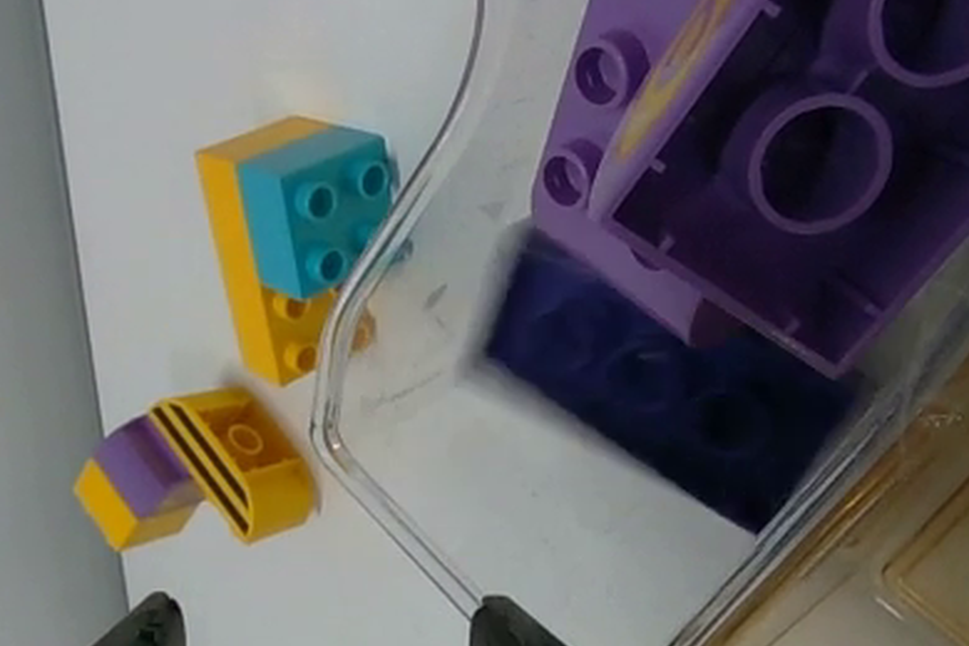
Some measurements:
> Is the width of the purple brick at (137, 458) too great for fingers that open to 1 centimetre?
yes
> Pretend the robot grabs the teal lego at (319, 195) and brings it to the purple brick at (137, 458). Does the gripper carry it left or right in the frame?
left
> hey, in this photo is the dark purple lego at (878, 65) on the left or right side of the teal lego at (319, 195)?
right
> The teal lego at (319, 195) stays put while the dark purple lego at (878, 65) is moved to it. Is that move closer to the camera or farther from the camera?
farther
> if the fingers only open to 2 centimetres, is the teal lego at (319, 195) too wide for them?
yes
